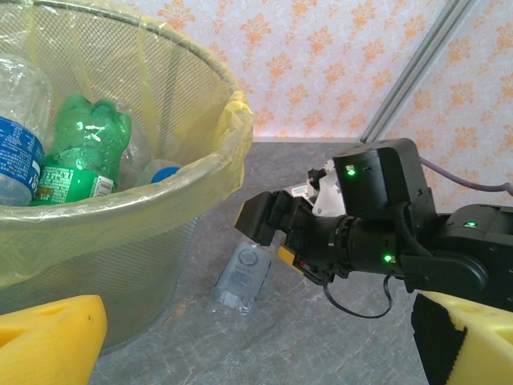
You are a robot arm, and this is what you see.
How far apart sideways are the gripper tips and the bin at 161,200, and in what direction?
left 0.052 metres
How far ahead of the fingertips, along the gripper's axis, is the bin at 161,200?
0.083 metres
